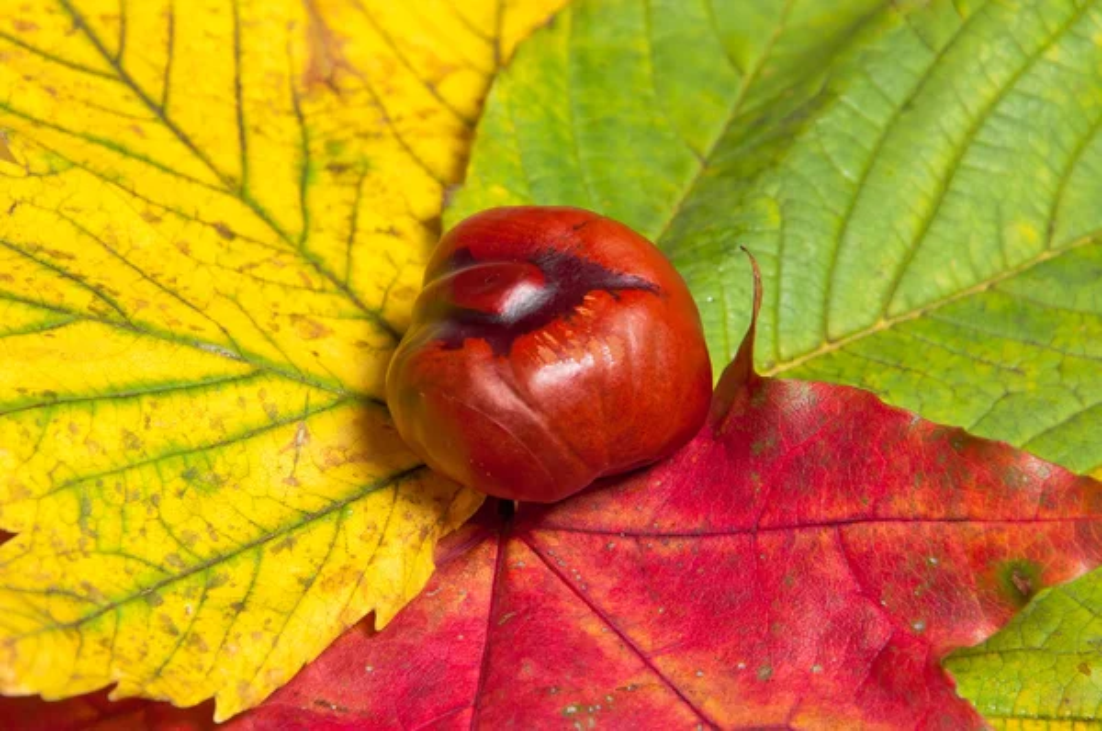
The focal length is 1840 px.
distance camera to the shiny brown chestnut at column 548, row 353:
17.4 centimetres
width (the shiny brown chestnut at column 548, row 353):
3.1 centimetres
